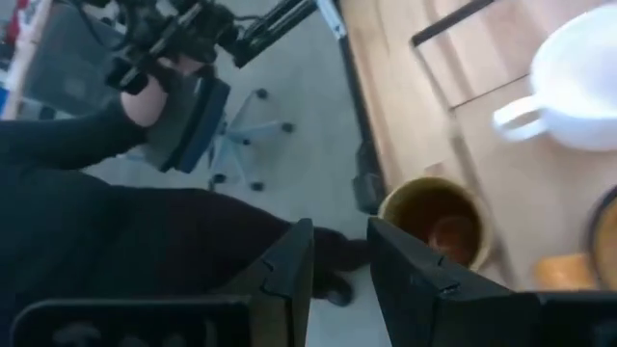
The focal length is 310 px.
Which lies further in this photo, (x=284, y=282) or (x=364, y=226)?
(x=364, y=226)

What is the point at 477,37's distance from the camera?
0.422m

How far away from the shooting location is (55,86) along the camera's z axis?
5.850 ft

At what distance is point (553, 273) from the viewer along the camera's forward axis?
10.75 inches

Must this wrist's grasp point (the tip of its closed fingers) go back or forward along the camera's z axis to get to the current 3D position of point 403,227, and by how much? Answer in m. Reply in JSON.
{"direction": "forward", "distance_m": 0.236}

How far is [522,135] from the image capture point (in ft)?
0.942

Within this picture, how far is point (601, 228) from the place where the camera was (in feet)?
0.844

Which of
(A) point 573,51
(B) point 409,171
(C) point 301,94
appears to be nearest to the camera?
(A) point 573,51

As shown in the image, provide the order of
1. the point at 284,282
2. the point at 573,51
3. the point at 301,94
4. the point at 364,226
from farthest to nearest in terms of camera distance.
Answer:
the point at 301,94, the point at 364,226, the point at 573,51, the point at 284,282

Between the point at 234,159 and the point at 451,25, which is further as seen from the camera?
the point at 234,159

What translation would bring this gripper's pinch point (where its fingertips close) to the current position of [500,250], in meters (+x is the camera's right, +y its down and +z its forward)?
(0.177, 0.056, 0.195)

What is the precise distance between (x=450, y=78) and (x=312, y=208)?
1.265 metres

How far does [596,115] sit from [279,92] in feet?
6.444

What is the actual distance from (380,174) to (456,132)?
11.5 centimetres

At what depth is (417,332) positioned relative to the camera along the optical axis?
0.067 m

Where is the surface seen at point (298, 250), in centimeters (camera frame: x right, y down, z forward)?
(-0.3, 1.9, 7.9)

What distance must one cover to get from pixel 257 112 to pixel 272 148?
1.154ft

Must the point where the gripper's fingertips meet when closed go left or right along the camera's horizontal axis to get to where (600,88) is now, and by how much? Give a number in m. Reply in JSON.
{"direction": "right", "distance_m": 0.195}

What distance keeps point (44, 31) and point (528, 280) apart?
2416 mm

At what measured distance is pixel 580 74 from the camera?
0.228 meters

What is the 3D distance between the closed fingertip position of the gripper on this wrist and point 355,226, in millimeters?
1385

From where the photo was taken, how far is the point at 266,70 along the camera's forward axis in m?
2.224

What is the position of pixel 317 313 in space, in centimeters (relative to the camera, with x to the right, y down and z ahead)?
(3.7, 64.5, 144.2)

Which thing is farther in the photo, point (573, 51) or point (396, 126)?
point (396, 126)

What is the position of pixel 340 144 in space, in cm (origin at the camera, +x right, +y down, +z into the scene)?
(16.4, -15.8, 164.3)

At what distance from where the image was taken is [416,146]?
0.433 metres

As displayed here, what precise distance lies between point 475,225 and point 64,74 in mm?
2286
